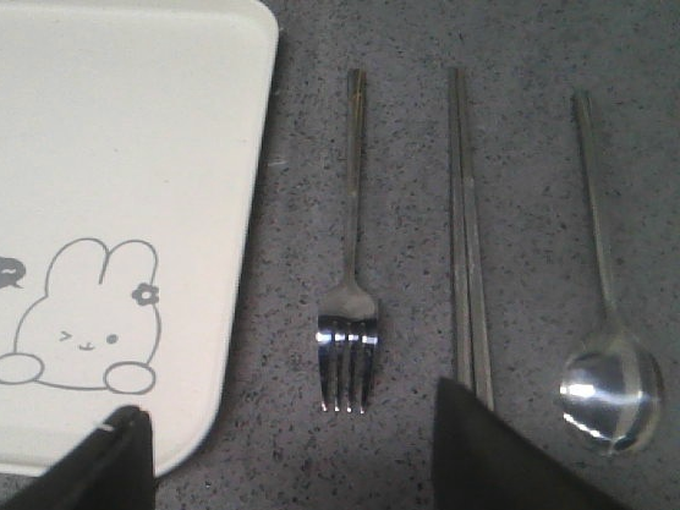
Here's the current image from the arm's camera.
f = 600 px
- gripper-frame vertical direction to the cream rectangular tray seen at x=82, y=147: up
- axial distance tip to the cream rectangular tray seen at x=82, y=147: 206 millimeters
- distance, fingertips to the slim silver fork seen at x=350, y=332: 130 millimeters
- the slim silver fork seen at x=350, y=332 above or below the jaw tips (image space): above
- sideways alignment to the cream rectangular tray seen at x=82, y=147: left by 105 millimeters
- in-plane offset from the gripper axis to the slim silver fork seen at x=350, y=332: right by 23 millimeters and down by 35 millimeters
